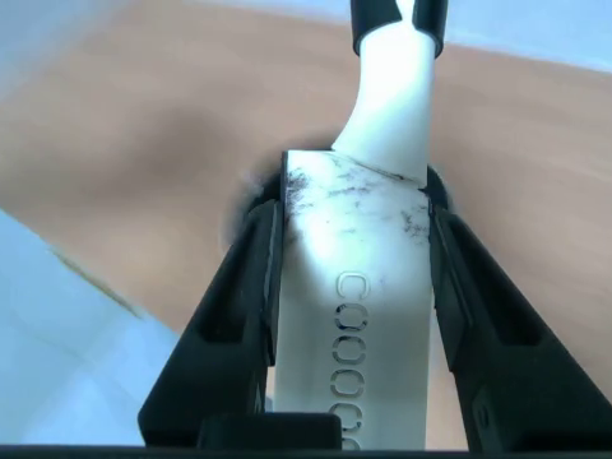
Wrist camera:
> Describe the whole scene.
A black gripper reaches in from the bottom of the view, with its jaws on either side of a long white piece marked with raised ring shapes and dark smudges. The white piece narrows toward the top, where two black tips meet it. Behind it is a blurry brown surface, with pale bluish areas at the edges.
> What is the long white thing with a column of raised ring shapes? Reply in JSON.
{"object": "long white piece with raised ring shapes, exact identity unclear"}
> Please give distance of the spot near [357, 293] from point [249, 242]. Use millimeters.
35
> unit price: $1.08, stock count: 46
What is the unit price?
$1.08
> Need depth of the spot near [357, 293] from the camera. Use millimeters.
123
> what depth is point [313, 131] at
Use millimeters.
639
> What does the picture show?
A close-up of a scuffed white piece between black gripper jaws, above a blurry brown surface.
